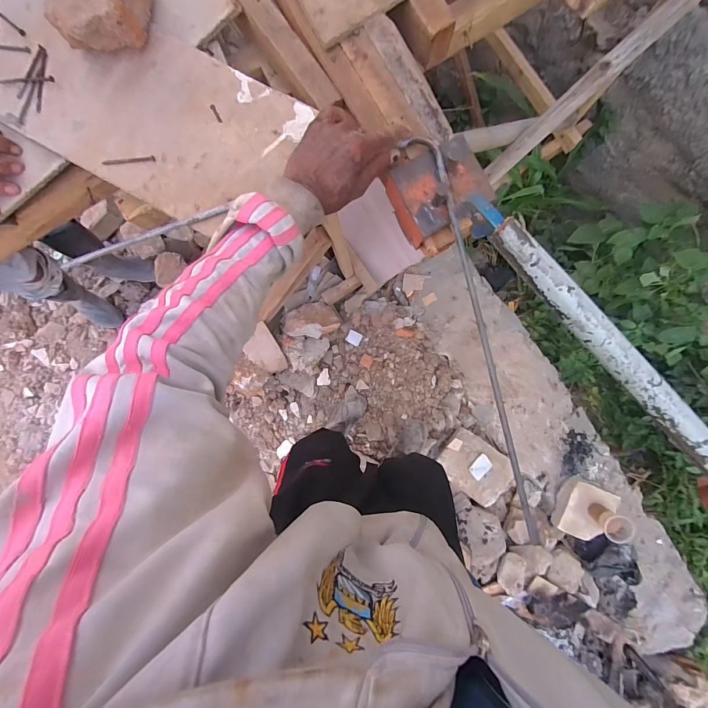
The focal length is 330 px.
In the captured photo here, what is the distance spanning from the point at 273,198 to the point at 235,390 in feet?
3.948

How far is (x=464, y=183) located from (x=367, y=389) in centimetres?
105.2

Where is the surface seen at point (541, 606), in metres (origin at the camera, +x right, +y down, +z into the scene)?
(0.707, 0.953, 1.243)

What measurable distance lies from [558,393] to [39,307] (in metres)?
2.316

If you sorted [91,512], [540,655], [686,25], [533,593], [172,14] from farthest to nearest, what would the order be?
1. [533,593]
2. [686,25]
3. [172,14]
4. [540,655]
5. [91,512]

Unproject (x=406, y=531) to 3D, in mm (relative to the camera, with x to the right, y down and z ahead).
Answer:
(67, 225, 417)

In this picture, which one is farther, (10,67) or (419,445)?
(419,445)

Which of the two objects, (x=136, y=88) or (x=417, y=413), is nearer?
(x=136, y=88)

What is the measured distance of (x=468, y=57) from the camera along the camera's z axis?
155.4cm

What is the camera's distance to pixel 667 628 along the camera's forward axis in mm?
1335

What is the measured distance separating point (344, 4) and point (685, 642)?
2.293 m

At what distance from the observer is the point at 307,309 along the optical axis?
1303 millimetres

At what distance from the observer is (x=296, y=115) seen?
412 mm

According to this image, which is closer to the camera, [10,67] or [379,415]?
[10,67]

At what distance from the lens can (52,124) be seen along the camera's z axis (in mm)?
434

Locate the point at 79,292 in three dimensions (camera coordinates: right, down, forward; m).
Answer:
(-1.053, -0.238, 1.266)

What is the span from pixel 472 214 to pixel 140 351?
12.48 inches

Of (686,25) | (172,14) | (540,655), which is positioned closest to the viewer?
(540,655)

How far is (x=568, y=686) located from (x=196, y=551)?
24.2 cm

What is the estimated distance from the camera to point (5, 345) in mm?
1471

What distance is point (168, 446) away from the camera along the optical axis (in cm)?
21.3

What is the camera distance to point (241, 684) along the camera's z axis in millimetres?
111

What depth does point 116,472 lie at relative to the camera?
189mm
